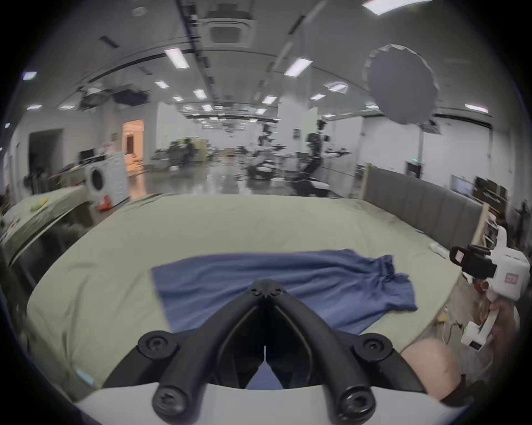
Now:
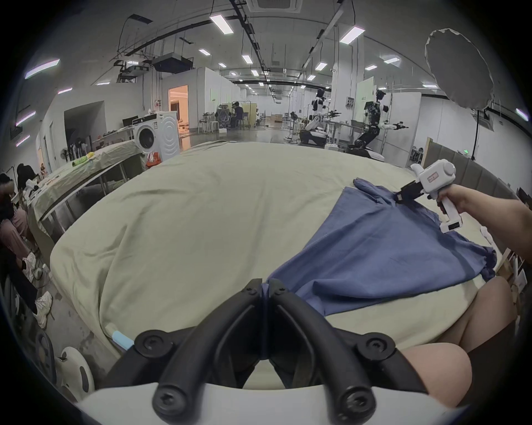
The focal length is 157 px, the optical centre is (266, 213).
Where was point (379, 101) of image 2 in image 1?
[320, 132]
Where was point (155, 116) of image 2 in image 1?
[105, 157]
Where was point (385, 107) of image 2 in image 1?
[326, 137]
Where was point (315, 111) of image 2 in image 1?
[261, 147]
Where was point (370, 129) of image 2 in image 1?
[313, 160]
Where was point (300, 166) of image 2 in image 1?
[213, 229]
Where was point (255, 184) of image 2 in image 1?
[161, 260]
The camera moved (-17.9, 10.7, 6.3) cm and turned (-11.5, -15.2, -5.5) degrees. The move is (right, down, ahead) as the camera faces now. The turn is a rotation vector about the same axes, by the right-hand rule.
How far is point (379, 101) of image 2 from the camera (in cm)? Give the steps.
Match in image 1: (320, 132)
Lens distortion: too large to triangulate
Depth by eye ~ 185.3 cm
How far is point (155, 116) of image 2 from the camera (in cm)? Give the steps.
Match in image 1: (105, 157)
Lens distortion: too large to triangulate
Depth by eye ~ 167.8 cm
